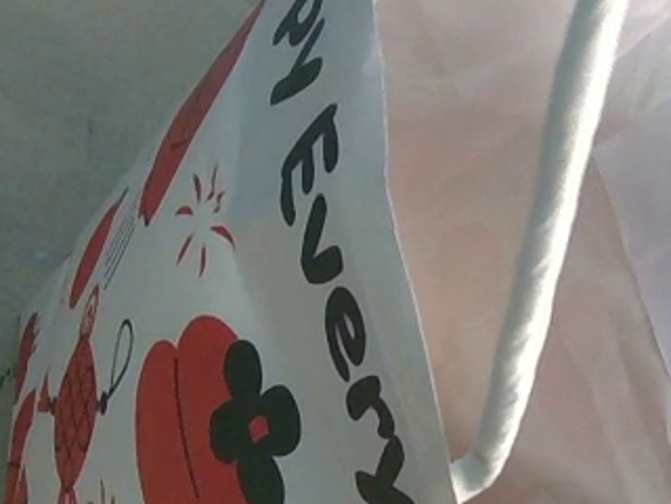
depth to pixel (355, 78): 0.117 metres
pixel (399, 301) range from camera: 0.105 metres
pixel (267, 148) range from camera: 0.136 metres
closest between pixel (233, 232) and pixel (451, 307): pixel (233, 232)
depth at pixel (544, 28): 0.224 metres
